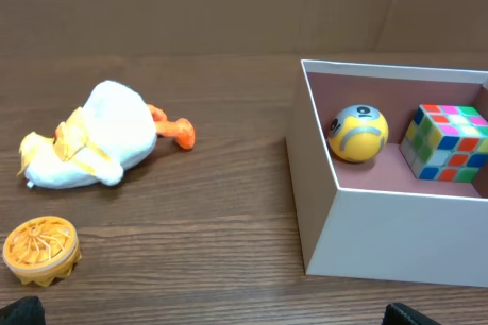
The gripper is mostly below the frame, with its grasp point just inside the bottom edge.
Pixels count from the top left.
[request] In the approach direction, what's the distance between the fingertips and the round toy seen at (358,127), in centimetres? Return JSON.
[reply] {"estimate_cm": 25.7}
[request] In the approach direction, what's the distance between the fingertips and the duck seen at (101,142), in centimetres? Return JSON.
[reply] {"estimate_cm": 22.0}
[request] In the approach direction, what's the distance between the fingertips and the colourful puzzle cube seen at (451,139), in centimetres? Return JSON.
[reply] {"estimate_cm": 24.0}
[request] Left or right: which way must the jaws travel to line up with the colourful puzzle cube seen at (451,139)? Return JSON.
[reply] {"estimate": "right"}
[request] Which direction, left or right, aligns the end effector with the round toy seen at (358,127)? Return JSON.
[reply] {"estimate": "right"}
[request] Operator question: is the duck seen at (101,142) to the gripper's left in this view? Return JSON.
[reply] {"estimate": true}
